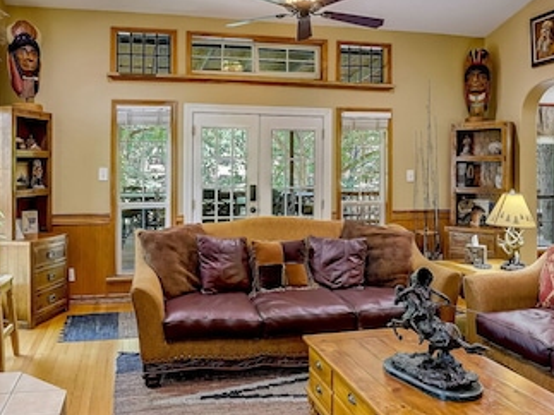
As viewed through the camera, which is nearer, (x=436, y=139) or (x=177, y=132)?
(x=177, y=132)

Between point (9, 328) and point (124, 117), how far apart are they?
2.30 m

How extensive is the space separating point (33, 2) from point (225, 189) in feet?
8.98

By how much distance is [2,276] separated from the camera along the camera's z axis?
351 centimetres

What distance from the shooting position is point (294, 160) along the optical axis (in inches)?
219

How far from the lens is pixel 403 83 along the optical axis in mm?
5868

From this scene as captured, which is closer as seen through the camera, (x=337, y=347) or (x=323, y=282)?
(x=337, y=347)

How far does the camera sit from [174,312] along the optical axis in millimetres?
3279

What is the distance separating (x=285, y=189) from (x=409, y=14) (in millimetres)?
2353

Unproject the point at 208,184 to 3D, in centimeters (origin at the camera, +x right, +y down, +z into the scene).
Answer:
(-76, -26, 531)

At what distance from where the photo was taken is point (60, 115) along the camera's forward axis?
484 centimetres

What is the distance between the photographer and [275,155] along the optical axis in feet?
17.9

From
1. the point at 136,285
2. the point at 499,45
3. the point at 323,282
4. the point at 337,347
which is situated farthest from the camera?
the point at 499,45

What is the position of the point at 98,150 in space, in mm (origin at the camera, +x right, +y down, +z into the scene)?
(-1874, -607, 4978)

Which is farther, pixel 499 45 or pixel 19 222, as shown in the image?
pixel 499 45

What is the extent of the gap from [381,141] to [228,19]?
2251 mm

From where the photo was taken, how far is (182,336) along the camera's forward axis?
10.6ft

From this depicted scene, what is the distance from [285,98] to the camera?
5.44 m

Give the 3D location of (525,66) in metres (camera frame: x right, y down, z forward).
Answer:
(2.66, -1.55, 5.49)

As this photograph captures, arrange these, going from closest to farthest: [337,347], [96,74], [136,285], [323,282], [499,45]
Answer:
[337,347], [136,285], [323,282], [96,74], [499,45]

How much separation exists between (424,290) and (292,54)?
3.87 metres

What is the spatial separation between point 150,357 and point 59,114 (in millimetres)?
2890

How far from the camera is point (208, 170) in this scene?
5.28m
